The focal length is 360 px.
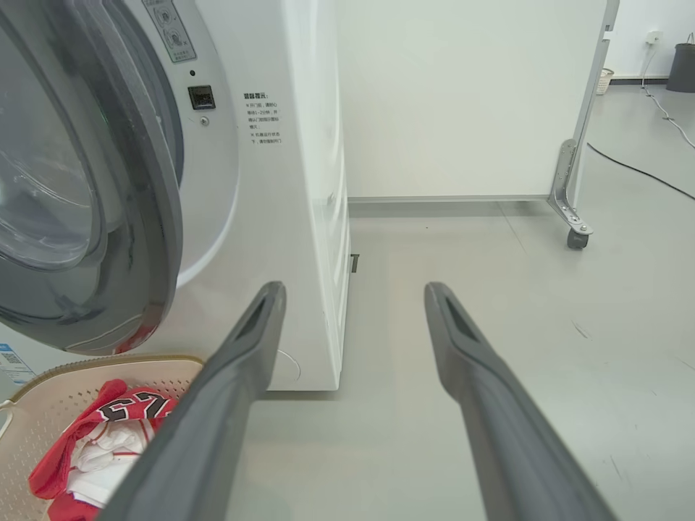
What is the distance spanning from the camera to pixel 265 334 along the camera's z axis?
3.53 inches

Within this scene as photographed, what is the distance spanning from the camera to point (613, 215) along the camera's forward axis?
101.2 centimetres

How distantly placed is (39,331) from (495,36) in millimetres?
971

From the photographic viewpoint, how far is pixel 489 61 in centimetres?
82.2

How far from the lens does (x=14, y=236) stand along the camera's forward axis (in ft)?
1.353

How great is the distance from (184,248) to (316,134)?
0.680 feet

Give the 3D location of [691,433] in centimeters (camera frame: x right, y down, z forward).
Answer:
(48.3, 24.1, 46.5)

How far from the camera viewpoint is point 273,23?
295mm

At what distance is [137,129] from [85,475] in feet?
1.301

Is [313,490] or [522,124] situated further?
[522,124]

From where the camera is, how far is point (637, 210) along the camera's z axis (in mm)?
1021

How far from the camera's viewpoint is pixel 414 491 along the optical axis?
43.2 centimetres

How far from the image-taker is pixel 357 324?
709mm

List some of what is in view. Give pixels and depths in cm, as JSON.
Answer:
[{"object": "washing machine door", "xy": [22, 181], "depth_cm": 41.7}, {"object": "small blue label", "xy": [1, 358], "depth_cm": 53.5}, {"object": "clothes", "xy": [101, 435], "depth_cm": 40.4}, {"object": "white wheeled panel", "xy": [457, 95], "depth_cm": 86.2}]

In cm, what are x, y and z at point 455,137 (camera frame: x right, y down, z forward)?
(26.8, -30.4, 91.4)

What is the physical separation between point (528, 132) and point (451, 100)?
21.2 cm

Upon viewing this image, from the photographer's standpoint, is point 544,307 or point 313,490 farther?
point 544,307

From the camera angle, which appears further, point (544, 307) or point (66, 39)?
point (544, 307)
